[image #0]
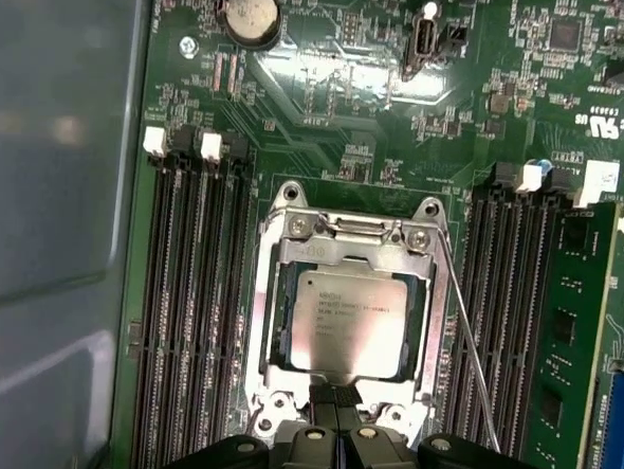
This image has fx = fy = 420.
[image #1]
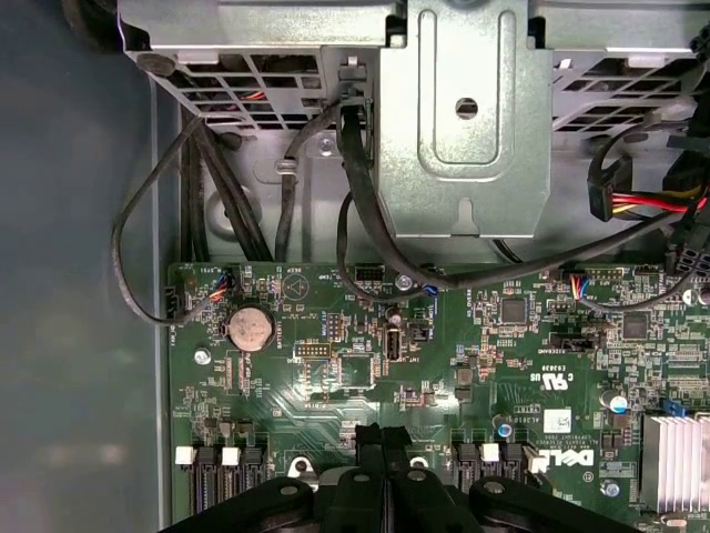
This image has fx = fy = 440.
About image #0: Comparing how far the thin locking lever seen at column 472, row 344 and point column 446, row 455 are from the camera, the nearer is point column 446, row 455.
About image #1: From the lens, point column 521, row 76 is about 12.1 cm away.
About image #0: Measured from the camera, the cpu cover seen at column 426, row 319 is 16.6 cm away.
